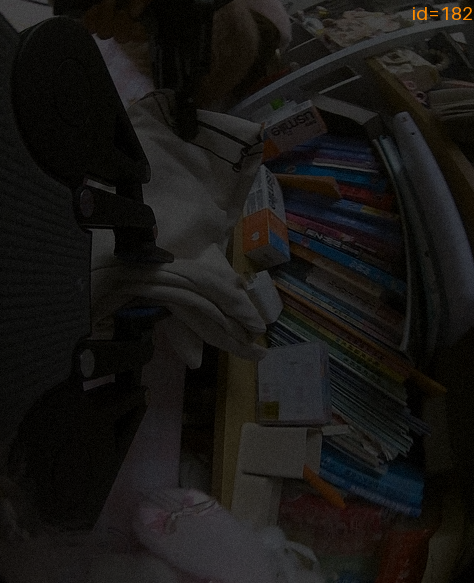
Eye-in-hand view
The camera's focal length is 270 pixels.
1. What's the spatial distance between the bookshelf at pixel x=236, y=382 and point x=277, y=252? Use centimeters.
distance from the bookshelf at pixel x=236, y=382 to point x=277, y=252 is roughly 16.3 cm
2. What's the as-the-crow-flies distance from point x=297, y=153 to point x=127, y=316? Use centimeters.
A straight line from point x=297, y=153 to point x=127, y=316 would be 42.6 cm long.
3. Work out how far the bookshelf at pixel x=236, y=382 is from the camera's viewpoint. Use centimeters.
The distance between the camera and the bookshelf at pixel x=236, y=382 comes out to 26.7 cm.
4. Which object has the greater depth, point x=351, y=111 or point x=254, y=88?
Of point x=351, y=111 and point x=254, y=88, the more distant from the viewpoint is point x=254, y=88.
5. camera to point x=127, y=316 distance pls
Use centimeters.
From the lens, point x=127, y=316 is about 9.1 cm away.
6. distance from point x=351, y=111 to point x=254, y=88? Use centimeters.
The vector from point x=351, y=111 to point x=254, y=88 has a length of 28.4 cm.
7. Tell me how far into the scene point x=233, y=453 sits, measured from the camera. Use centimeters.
Along the camera's viewing axis, point x=233, y=453 is 23.1 cm out.
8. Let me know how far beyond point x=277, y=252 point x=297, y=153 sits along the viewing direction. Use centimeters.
In this image, point x=297, y=153 is behind point x=277, y=252 by roughly 8.5 cm.
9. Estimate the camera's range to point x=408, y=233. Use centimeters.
Point x=408, y=233 is at a depth of 21.6 cm.
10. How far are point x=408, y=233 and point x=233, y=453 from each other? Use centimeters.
The direct distance between point x=408, y=233 and point x=233, y=453 works out to 27.2 cm.
